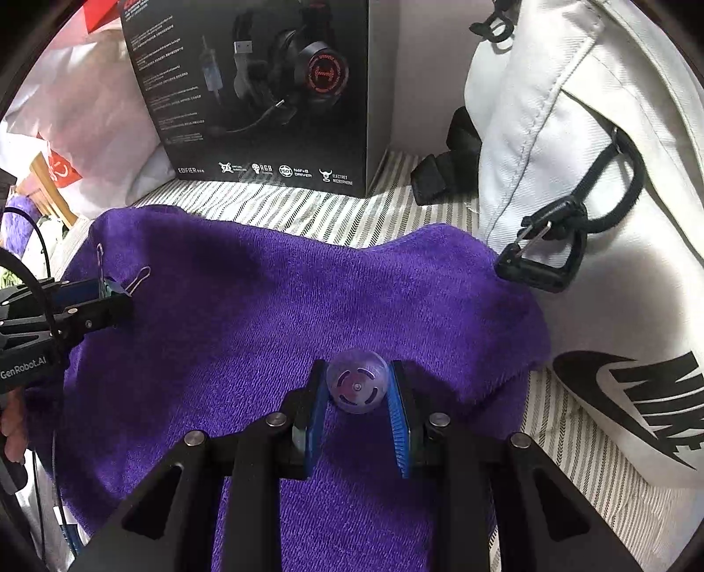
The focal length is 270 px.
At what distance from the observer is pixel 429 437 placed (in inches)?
2.79

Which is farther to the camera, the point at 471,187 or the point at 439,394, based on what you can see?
the point at 471,187

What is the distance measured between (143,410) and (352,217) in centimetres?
19.1

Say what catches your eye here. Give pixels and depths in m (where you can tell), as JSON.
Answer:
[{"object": "clear plastic ball", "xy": [357, 387]}, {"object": "purple fleece towel", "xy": [272, 308], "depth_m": 0.142}]

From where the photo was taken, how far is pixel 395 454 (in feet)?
0.351

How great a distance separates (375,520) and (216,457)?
0.255ft

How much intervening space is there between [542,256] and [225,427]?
0.518 ft

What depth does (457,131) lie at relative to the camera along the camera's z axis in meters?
0.185

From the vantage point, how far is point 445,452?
0.199 feet

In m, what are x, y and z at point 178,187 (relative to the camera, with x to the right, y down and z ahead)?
(-0.189, -0.118, 0.223)

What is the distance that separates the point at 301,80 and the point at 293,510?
0.754ft

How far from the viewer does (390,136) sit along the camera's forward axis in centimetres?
22.3

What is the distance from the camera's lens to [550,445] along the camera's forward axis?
10.7 centimetres

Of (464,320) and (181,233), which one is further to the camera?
(181,233)

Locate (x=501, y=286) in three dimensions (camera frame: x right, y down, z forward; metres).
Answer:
(0.061, -0.006, 0.104)

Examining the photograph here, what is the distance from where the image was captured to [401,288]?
4.69 inches

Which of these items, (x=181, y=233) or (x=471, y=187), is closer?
(x=181, y=233)

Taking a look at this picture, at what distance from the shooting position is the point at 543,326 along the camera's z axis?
0.093m
